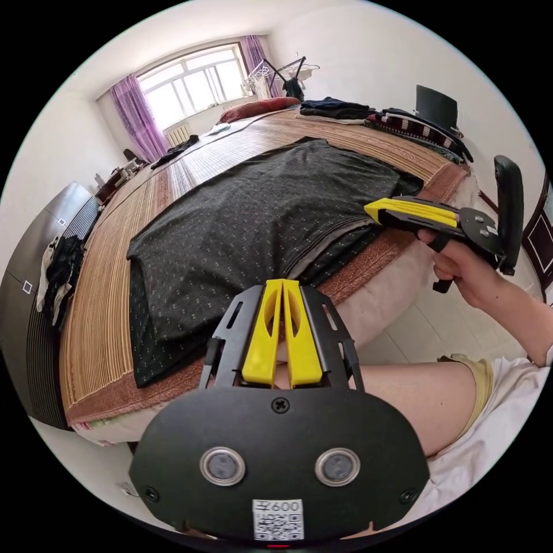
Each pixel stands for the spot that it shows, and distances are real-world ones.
How much is the distance from the spot at pixel (317, 182) to the spot at pixel (282, 139)? Answer in a sentence.
Answer: Going straight from the spot at pixel (317, 182) to the spot at pixel (282, 139) covers 20.5 inches.
How distant is the spot at pixel (240, 261) from the spot at pixel (324, 147)? Answer in a sentence.
Answer: The straight-line distance between the spot at pixel (324, 147) and the spot at pixel (240, 261) is 22.6 inches.
Depth reading at the spot at pixel (317, 182)? Use a full sentence.
Answer: The distance between the camera and the spot at pixel (317, 182) comes out to 15.3 inches.
Give me the range from the camera to the spot at pixel (259, 187). Answer in a sentence.
Answer: The photo places the spot at pixel (259, 187) at a depth of 17.3 inches.
Estimate the distance between the camera and the spot at pixel (324, 147). Answer in a sentence.
Answer: The estimated depth of the spot at pixel (324, 147) from the camera is 19.3 inches.
Now find how far the spot at pixel (393, 186) is from the spot at pixel (259, 187). Answer in a sentence.
Answer: The segment joining the spot at pixel (259, 187) and the spot at pixel (393, 186) has a length of 14.9 inches.
What's nearer the camera in this picture, the spot at pixel (240, 261) or the spot at pixel (282, 139)? Answer in a sentence.
Answer: Of the spot at pixel (240, 261) and the spot at pixel (282, 139), the lower depth value goes to the spot at pixel (240, 261).
what depth is the spot at pixel (318, 251) at
Answer in a sentence.
Answer: From the look of it, the spot at pixel (318, 251) is 10.8 inches from the camera.
